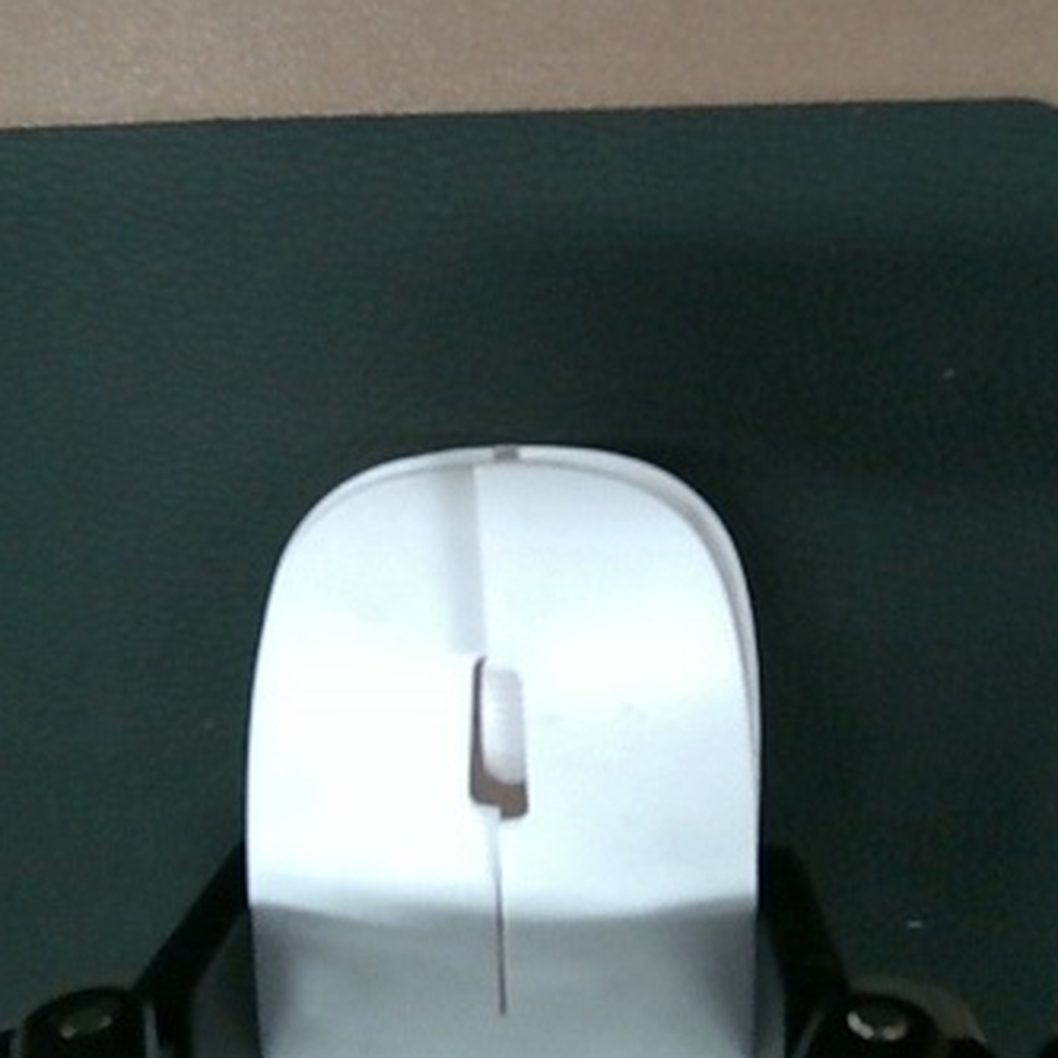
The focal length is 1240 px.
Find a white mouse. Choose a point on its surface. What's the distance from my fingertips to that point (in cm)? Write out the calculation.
Where the fingertips would meet: pixel (514, 949), depth ≈ 16.4 cm
White mouse: pixel (500, 837), depth ≈ 13.5 cm
Ahead = object depth - fingertip depth = 13.5 - 16.4 = -2.9 cm
Right of the fingertips ≈ 0.0 cm
Down from the fingertips ≈ -2.4 cm
Distance = sqrt(ahead^2 + right^2 + down^2) = sqrt((-2.9)^2 + 0.0^2 + (-2.4)^2) = 3.8 cm
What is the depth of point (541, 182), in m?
0.152
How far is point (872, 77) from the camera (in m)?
0.148
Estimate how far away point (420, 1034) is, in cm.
13.7
